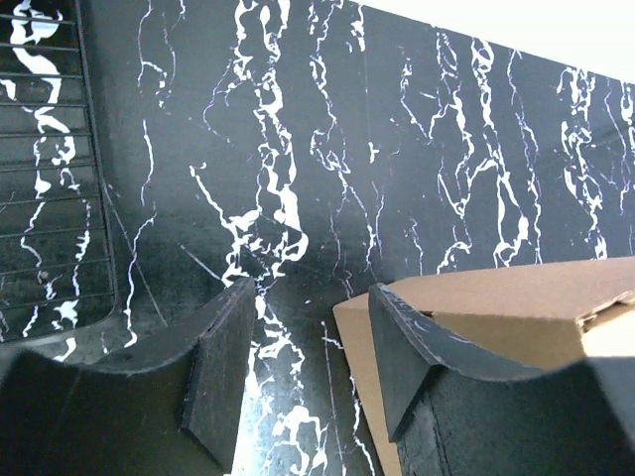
Which of these is closer to the viewer: pixel (227, 341) or pixel (424, 57)?
pixel (227, 341)
How far is pixel (436, 16) from me, looking through this camera? Use cm. Just the number.
34.6
Work out how far pixel (227, 341) is from pixel (436, 16). Use cm. Just the number.
36.0
In this picture, how far from the camera is pixel (110, 218)? Use cm. Just the number.
21.9
If I'm looking through this camera, how far away is pixel (40, 202)? Use cm. Just the number.
20.7
How far back from the lens is pixel (539, 239)? Use cm. Just the number.
34.9
Measure the straight-line distance from pixel (458, 253) to pixel (110, 218). Use cm. Just the number.
25.0
